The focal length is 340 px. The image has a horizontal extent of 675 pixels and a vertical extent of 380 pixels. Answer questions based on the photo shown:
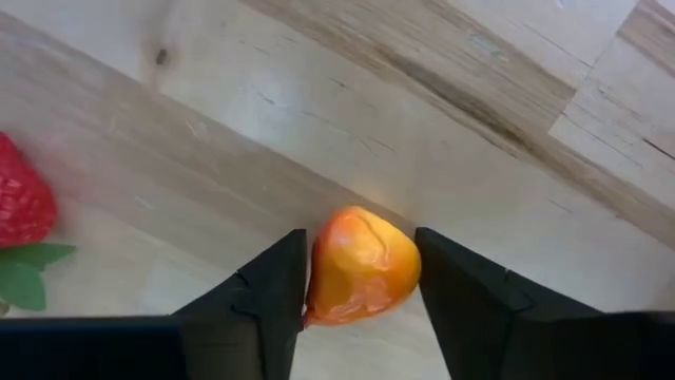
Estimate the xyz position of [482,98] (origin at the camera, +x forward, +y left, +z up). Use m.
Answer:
(0.100, -0.043, 0.026)

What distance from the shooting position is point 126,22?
0.309ft

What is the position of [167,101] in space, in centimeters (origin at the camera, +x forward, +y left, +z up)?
(10.0, 4.9, 2.5)

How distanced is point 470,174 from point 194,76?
0.09 metres

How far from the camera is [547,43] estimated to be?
0.10 metres

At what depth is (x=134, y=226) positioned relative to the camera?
0.11 m

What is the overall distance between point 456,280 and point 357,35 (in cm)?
6.9

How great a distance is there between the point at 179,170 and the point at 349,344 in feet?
0.28

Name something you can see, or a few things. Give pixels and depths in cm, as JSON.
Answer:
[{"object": "strawberry", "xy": [22, 206], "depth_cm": 9.1}, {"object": "small orange-red fruit", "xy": [362, 267], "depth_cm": 8.6}]

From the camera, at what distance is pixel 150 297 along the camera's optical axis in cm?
11.9

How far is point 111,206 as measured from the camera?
0.359 ft

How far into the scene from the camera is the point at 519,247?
0.373 feet

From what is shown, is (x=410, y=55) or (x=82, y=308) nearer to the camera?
(x=410, y=55)

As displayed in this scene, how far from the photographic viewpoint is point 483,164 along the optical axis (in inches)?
4.16

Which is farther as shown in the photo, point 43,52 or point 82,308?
point 82,308

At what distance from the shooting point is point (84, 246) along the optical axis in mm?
113

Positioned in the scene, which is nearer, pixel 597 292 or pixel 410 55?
pixel 410 55

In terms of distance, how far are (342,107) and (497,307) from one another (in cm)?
6.6
